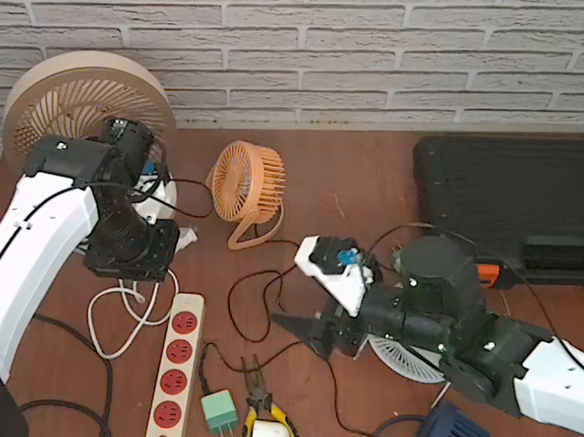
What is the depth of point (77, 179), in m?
0.564
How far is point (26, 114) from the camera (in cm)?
84.4
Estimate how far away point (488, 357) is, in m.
0.597
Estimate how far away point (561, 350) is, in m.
0.574
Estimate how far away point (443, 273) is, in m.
0.597
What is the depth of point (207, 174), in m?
1.103
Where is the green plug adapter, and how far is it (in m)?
(218, 407), 0.870 m
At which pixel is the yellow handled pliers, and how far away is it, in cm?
(260, 406), 88.4 cm
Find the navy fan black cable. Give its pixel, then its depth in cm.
(396, 418), 87.9 cm
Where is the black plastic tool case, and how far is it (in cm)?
(564, 212), 100.2 cm
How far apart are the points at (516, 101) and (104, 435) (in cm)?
93.8
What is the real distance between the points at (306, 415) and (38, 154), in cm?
52.3
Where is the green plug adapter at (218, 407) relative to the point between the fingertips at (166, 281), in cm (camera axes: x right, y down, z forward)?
6.2, 17.8, 5.0
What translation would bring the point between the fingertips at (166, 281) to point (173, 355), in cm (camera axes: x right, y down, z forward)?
-0.3, 11.7, 8.8
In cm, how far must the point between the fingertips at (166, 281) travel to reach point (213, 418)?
20.4
